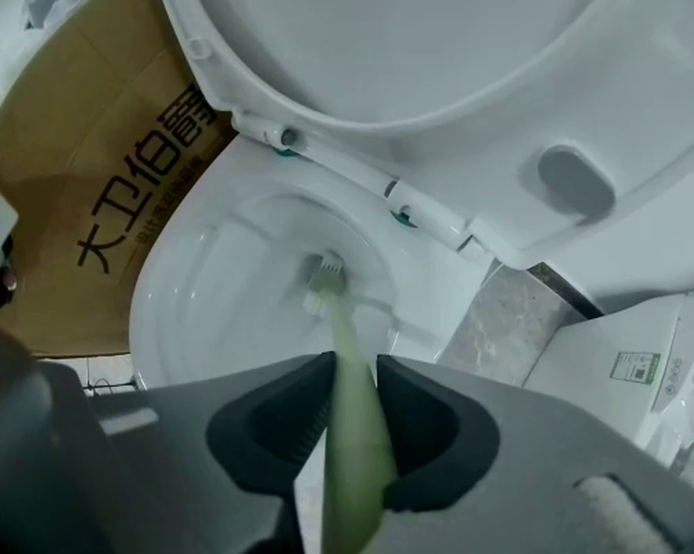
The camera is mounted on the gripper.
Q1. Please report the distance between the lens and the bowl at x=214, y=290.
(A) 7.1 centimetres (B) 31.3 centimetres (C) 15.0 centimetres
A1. B

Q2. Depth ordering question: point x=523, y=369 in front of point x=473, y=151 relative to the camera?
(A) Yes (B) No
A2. B

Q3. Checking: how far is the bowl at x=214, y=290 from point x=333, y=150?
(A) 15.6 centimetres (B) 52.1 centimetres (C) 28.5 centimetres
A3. C

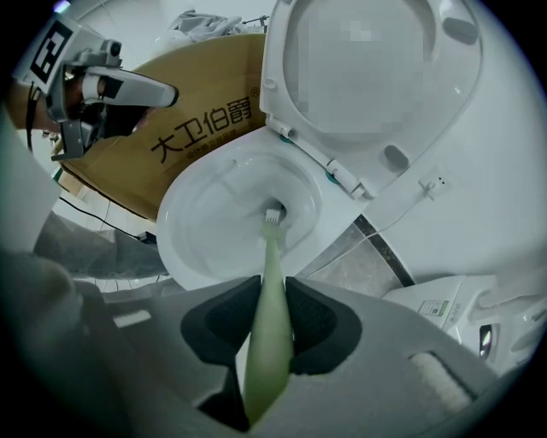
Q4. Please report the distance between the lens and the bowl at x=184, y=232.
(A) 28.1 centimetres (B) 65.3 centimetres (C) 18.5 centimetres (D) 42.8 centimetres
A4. A

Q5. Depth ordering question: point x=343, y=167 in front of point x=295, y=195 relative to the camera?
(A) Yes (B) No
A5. A

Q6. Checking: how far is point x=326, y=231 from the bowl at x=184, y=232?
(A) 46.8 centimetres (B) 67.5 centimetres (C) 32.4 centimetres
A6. C

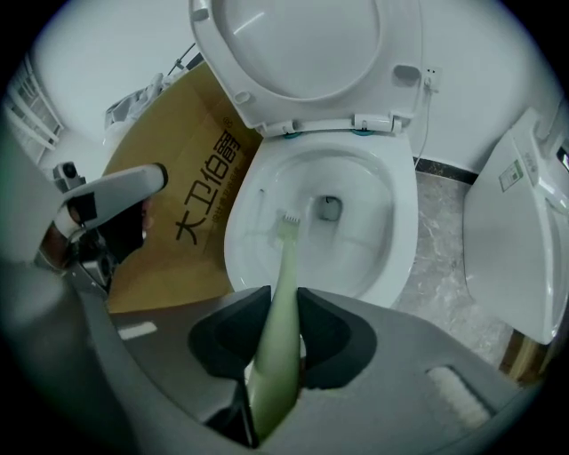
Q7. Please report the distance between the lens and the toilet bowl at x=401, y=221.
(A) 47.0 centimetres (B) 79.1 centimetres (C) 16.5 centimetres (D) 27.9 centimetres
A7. C

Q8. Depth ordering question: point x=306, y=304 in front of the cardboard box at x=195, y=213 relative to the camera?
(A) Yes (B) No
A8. A

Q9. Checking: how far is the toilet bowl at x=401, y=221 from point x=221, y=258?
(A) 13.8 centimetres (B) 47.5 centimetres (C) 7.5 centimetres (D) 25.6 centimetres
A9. B

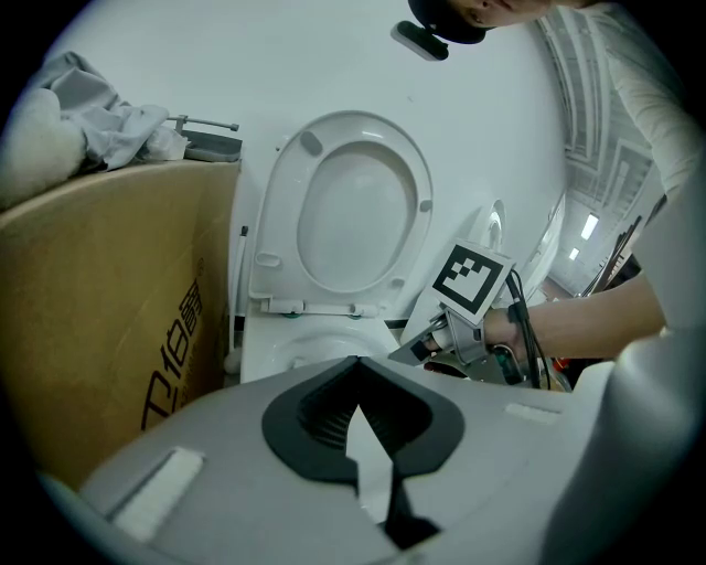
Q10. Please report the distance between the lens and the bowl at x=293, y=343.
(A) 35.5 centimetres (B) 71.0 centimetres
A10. A

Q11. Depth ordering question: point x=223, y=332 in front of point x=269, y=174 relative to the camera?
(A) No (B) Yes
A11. A

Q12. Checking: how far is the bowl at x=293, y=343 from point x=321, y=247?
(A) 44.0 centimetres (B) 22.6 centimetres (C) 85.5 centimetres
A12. B

